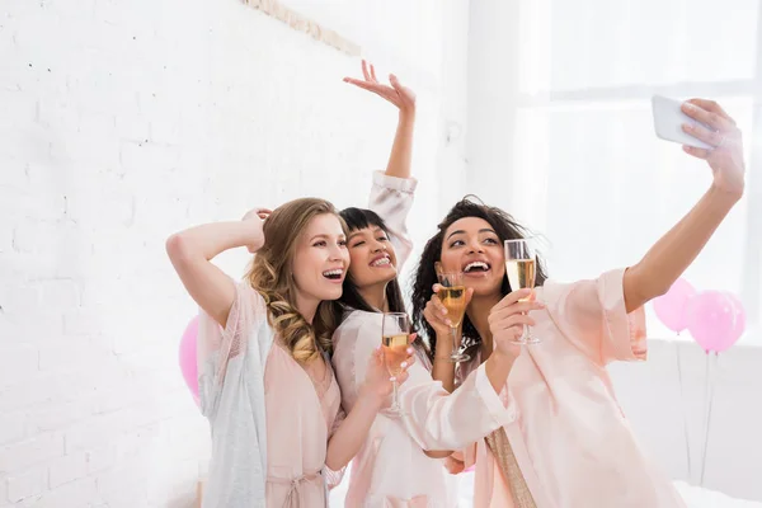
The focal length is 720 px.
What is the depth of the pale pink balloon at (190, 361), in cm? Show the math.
Opposite edges: (195, 316), (196, 404)
Physical size: about 24.7 cm
Apparent size = sqrt((196 - 195)^2 + (404 - 316)^2) = 88 px
Distance from the camera = focal length * physical size / apparent size = 720 * 24.7 / 88 = 202.1 cm
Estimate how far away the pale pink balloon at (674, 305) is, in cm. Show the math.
Opposite edges: (659, 320), (694, 289)
Physical size: about 25.1 cm
Apparent size = sqrt((694 - 659)^2 + (320 - 289)^2) = 47 px
Distance from the camera = focal length * physical size / apparent size = 720 * 25.1 / 47 = 384.5 cm
